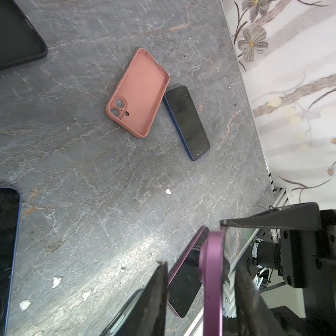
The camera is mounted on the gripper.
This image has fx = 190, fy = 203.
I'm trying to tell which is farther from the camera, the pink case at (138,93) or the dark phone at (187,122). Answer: The dark phone
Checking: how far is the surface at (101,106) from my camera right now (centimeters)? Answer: Around 31.0 centimeters
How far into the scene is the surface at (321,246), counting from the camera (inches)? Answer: Around 5.6 inches
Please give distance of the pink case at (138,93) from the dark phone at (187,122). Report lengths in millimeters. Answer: Around 113 millimeters
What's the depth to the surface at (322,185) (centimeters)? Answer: Around 57.7 centimeters
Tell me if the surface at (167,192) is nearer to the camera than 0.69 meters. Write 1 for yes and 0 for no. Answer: 1
